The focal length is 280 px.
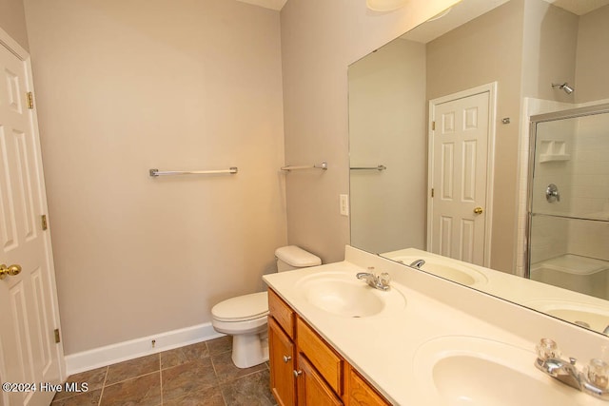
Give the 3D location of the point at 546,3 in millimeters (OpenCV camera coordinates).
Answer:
(731, -603, 856)

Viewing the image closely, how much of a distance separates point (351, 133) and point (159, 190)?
1.50 metres

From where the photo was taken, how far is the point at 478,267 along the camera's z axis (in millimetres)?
1059

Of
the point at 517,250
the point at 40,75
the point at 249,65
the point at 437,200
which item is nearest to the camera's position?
the point at 517,250

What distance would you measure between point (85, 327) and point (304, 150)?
2.03 m

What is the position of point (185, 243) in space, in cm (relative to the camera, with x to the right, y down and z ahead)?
(-95, 33, 226)

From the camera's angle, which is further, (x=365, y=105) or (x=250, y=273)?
(x=250, y=273)

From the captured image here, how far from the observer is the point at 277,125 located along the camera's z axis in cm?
252

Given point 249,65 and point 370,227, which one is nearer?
point 370,227

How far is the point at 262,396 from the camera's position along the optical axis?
1.76m

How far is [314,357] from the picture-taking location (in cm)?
108

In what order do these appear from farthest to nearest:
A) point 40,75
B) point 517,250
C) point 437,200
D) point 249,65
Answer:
point 249,65 > point 40,75 > point 437,200 > point 517,250

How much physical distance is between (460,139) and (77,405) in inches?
100

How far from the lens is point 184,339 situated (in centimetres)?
230

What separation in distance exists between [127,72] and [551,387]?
2662 mm

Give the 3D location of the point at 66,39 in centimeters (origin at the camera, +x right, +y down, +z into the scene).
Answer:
(-155, -106, 185)

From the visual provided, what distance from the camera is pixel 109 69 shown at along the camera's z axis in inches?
77.5

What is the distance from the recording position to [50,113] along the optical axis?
1849 millimetres

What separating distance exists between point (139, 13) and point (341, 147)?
1742 millimetres

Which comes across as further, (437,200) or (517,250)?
(437,200)

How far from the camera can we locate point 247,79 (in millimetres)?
2379

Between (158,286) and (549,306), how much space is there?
2337 millimetres

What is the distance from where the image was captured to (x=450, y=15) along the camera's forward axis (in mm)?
1106
